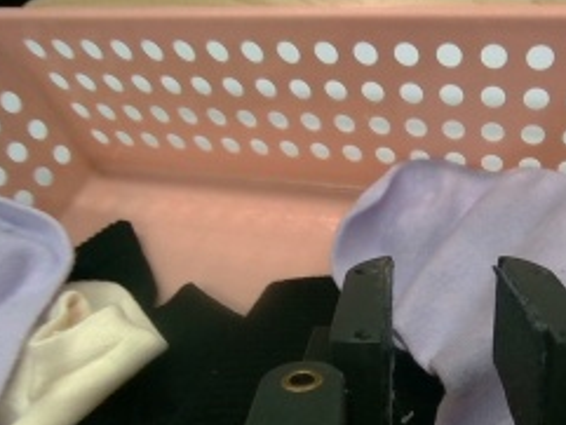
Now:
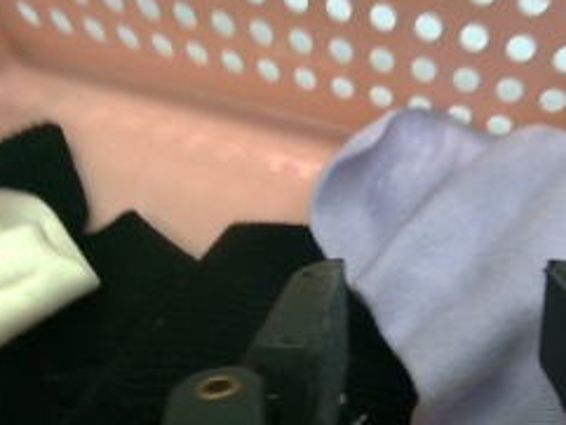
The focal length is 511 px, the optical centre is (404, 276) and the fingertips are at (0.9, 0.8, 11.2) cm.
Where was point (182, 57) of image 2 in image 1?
[219, 150]
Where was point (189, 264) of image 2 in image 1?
[237, 321]
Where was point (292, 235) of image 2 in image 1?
[319, 287]
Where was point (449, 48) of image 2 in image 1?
[433, 106]
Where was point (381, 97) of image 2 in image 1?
[386, 156]
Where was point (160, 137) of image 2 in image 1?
[209, 219]
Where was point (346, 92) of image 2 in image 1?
[355, 156]
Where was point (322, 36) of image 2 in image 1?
[327, 114]
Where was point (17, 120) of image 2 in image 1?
[98, 223]
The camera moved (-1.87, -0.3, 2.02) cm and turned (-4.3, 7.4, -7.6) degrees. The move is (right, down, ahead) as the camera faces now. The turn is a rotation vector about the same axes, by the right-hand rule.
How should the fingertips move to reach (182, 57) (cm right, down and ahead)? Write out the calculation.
Match in image 1: (219, 150)
Lens distortion: small
Corrected for the turn = (219, 150) rotated by (4.3, -7.4, 7.6) degrees = (158, 70)
Parallax in x = 158 − 182 = -24 px
Pixels from centre = 158 − 404 = -246 px
Depth = (focal length × move right − pixels from centre × move ahead) ÷ parallax = (511 × (-1.87) − (-246) × 2.02) ÷ (-24) = (-955.57 − (-496.92)) ÷ (-24) = -458.65 ÷ (-24) = 19.1 cm
Right of the camera = (x − centre x) × depth ÷ focal length = (182 − 404) × 19.1 ÷ 511 = -8.3 cm
Down from the camera = (y − centre y) × depth ÷ focal length = (57 − 276) × 19.1 ÷ 511 = -8.2 cm
From the fingertips = (right, down, depth) − fingertips = (-8.3, -8.2, 19.1) − (0.9, 0.8, 11.2) = (-9.2, -9.0, 7.9) cm
Between the fingers? no
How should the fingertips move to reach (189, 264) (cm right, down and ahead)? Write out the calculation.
Match in image 1: (237, 321)
Lens distortion: small
Corrected for the turn = (237, 321) rotated by (4.3, -7.4, 7.6) degrees = (159, 256)
Parallax in x = 159 − 189 = -30 px
Pixels from centre = 159 − 404 = -245 px
Depth = (focal length × move right − pixels from centre × move ahead) ÷ parallax = (511 × (-1.87) − (-245) × 2.02) ÷ (-30) = (-955.57 − (-494.9)) ÷ (-30) = -460.67 ÷ (-30) = 15.4 cm
Right of the camera = (x − centre x) × depth ÷ focal length = (189 − 404) × 15.4 ÷ 511 = -6.5 cm
Down from the camera = (y − centre y) × depth ÷ focal length = (264 − 276) × 15.4 ÷ 511 = -0.4 cm
From the fingertips = (right, down, depth) − fingertips = (-6.5, -0.4, 15.4) − (0.9, 0.8, 11.2) = (-7.4, -1.2, 4.2) cm
Between the fingers? no
